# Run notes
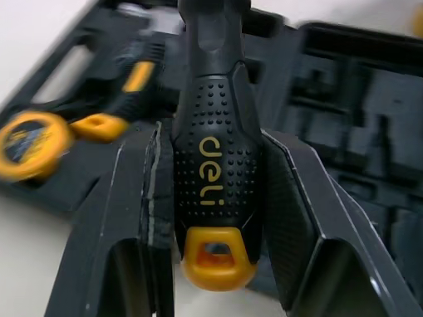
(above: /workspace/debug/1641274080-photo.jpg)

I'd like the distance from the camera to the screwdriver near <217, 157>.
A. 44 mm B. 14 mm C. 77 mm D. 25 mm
C.
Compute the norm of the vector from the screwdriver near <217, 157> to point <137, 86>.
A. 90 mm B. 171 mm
B.
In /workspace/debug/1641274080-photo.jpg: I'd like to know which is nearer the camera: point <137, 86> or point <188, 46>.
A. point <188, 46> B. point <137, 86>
A.
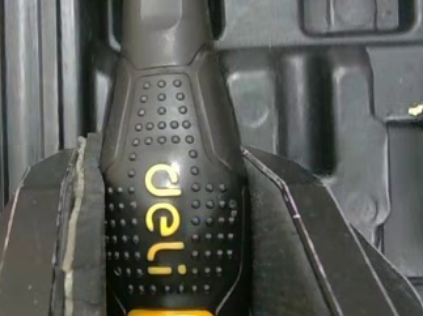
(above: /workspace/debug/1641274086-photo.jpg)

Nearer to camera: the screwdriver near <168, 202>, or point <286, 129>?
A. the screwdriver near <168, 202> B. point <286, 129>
A.
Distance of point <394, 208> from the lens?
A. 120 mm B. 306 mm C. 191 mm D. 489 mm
A.
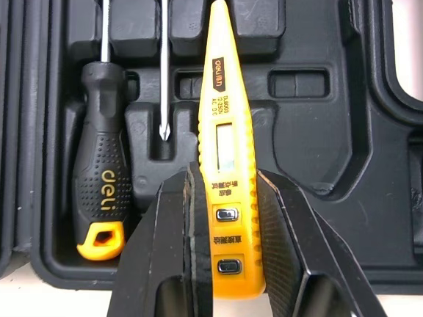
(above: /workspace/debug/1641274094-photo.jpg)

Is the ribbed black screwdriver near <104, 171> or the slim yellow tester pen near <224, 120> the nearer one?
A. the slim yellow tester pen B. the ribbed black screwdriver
A.
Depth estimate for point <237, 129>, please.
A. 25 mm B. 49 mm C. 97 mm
C.
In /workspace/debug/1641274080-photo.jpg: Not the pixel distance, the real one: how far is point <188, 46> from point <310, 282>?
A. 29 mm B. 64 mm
B.
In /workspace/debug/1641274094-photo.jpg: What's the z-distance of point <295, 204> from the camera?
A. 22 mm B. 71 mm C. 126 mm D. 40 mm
B.
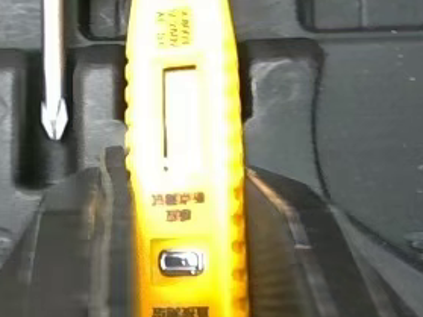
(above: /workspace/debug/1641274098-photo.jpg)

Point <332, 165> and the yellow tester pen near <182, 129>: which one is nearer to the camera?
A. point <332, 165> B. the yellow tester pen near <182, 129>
B.
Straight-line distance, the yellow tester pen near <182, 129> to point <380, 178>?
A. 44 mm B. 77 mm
A.
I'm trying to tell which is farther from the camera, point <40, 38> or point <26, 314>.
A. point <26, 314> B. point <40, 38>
B.
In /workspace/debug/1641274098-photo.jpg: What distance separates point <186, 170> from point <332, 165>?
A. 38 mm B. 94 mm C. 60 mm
A.
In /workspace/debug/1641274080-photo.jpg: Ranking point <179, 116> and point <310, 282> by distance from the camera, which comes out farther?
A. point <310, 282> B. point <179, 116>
B.
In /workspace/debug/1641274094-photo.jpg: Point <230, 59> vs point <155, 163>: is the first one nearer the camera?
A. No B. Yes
B.
